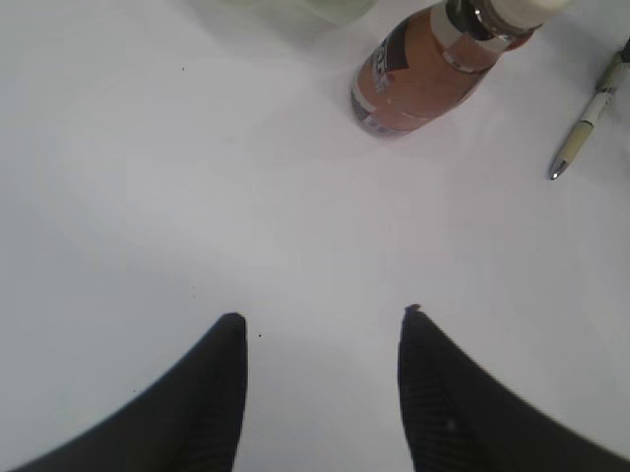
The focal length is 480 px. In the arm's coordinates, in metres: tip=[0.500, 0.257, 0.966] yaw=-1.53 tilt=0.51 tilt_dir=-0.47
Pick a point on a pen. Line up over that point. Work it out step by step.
Pen: at (611, 79)
Where the gripper would land: (240, 291)
Gap right in the picture ≈ 0.290 m
Gap up in the picture ≈ 0.162 m
Picture right, in the arm's axes = (cos(yaw), sin(yaw)) = (cos(-1.53), sin(-1.53)) = (0.041, -0.999)
Picture up, in the arm's axes = (-sin(yaw), cos(yaw)) = (0.999, 0.041)
Move = gap right × picture right + gap up × picture up = 0.290 × (0.041, -0.999) + 0.162 × (0.999, 0.041) = (0.174, -0.283) m
Target = tip + move = (0.500, 0.257) + (0.174, -0.283) = (0.674, -0.026) m
Distance to move = √(0.174² + (-0.283)²) = 0.332 m
Lined up already (within 0.02 m)? 0.332 ≥ 0.02, so no
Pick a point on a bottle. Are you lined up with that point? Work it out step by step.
Bottle: at (429, 64)
Where the gripper would land: (240, 291)
Gap right in the picture ≈ 0.081 m
Gap up in the picture ≈ 0.117 m
Picture right, in the arm's axes = (cos(yaw), sin(yaw)) = (cos(-1.53), sin(-1.53)) = (0.041, -0.999)
Picture up, in the arm's axes = (-sin(yaw), cos(yaw)) = (0.999, 0.041)
Move = gap right × picture right + gap up × picture up = 0.081 × (0.041, -0.999) + 0.117 × (0.999, 0.041) = (0.120, -0.076) m
Target = tip + move = (0.500, 0.257) + (0.120, -0.076) = (0.620, 0.181) m
Distance to move = √(0.120² + (-0.076)²) = 0.142 m
Lined up (within 0.02 m)? 0.142 ≥ 0.02, so no
